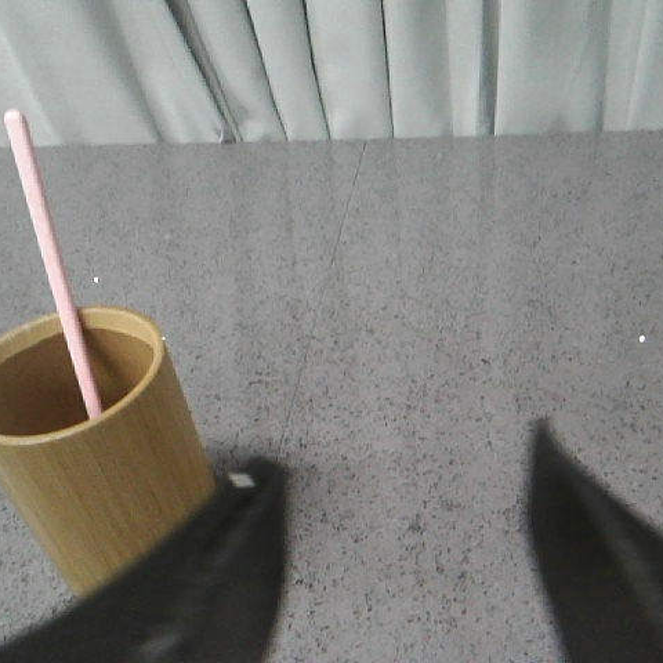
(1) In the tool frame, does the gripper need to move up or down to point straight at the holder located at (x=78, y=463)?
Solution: down
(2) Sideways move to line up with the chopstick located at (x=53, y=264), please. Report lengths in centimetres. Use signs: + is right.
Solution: -14.9
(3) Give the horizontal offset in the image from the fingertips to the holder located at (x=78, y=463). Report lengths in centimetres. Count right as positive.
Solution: -12.1
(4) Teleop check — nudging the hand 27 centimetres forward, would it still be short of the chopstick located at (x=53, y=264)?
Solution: No.
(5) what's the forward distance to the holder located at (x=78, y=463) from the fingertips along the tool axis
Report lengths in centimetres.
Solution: 12.3
